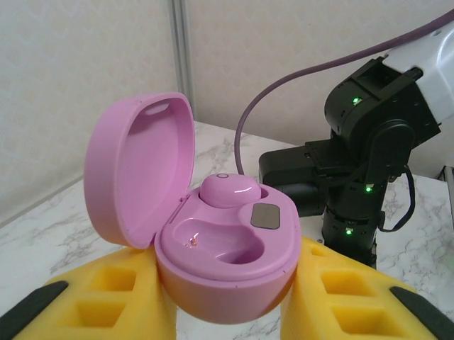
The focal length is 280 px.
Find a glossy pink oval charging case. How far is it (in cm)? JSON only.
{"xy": [135, 171], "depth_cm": 8.0}
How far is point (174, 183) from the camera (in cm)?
10.5
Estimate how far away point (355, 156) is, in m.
0.233
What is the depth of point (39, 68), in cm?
50.6
